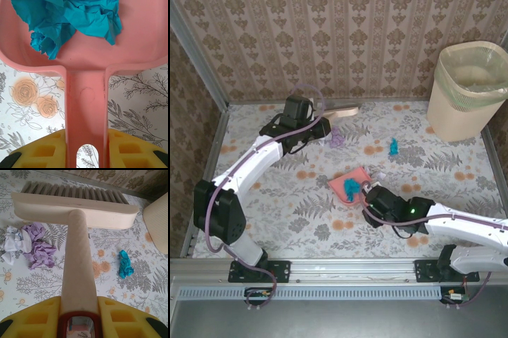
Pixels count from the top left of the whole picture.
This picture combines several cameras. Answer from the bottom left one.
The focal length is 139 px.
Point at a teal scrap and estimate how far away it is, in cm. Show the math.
Position in the image: (125, 265)
Edge pixels: (126, 252), (126, 276)
Size in pixels = 276 - 252 = 24 px
Physical size: about 6.7 cm
Distance = focal length * physical size / size in pixels = 139 * 6.7 / 24 = 38.8 cm
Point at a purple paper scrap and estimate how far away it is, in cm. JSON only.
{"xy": [39, 250], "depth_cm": 28.8}
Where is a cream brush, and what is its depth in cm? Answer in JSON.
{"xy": [68, 209], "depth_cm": 15.4}
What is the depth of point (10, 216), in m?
0.30
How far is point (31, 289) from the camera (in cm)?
28.0
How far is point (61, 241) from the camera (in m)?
0.34
